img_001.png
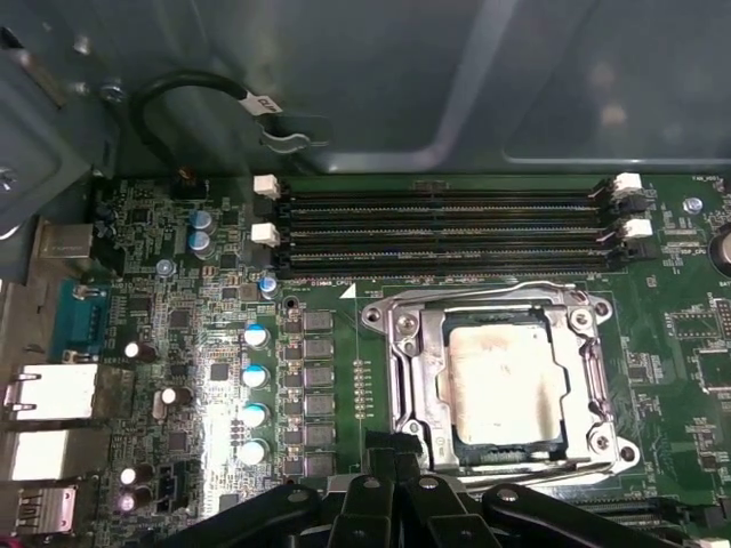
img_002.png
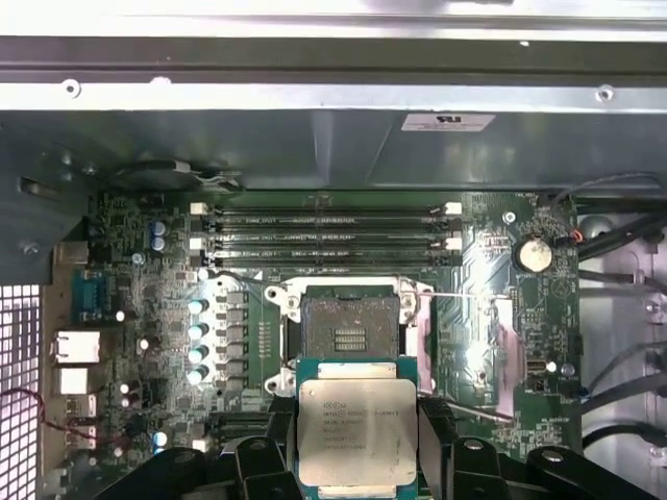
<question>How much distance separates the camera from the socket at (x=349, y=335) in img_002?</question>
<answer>Approx. 24.9 cm</answer>
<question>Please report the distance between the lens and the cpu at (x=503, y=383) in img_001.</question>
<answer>Approx. 17.0 cm</answer>
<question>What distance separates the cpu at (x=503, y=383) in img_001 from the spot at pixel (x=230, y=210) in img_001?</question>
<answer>Approx. 13.1 cm</answer>
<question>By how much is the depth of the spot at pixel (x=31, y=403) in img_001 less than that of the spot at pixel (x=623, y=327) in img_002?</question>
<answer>13.1 cm</answer>
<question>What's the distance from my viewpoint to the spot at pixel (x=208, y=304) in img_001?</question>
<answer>Approx. 18.0 cm</answer>
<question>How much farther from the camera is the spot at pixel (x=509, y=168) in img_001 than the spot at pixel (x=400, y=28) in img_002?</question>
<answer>9.7 cm</answer>
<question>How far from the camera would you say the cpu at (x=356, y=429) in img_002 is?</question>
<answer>Approx. 14.9 cm</answer>
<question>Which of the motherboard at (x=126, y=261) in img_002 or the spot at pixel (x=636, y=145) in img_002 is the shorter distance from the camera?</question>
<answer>The spot at pixel (x=636, y=145) in img_002</answer>
